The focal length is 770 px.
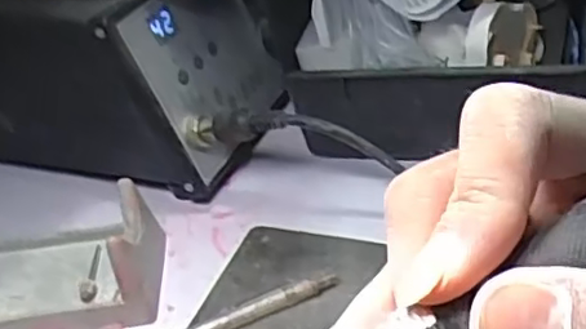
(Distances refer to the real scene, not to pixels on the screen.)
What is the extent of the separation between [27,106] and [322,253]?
0.609 ft

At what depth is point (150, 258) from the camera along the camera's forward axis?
38.3cm

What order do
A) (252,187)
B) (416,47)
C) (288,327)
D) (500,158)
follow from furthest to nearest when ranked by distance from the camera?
(252,187) > (416,47) > (288,327) > (500,158)

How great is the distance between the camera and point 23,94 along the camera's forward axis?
43.7cm

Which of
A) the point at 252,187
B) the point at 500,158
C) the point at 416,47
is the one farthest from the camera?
the point at 252,187

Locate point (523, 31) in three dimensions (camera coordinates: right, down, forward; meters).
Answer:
(0.134, -0.077, 0.437)

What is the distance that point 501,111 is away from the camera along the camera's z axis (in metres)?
0.157

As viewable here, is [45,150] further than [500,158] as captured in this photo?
Yes

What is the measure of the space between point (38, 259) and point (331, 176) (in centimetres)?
16.1

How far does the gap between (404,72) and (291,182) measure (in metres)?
0.094

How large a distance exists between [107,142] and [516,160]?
314mm

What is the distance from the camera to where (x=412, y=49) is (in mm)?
392

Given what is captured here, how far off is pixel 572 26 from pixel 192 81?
0.758 feet

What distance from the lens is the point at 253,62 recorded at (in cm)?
47.5

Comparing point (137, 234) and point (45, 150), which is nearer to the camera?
point (137, 234)

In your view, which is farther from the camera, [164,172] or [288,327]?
[164,172]

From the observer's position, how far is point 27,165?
0.476m

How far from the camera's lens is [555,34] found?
1.505 ft

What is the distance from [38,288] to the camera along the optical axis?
1.263ft

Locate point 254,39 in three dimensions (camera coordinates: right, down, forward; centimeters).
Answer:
(-2.3, -7.7, 47.9)

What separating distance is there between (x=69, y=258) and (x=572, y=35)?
318 millimetres

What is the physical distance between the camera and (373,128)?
43.3cm

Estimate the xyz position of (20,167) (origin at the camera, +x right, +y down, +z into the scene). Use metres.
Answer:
(-0.164, 0.002, 0.481)
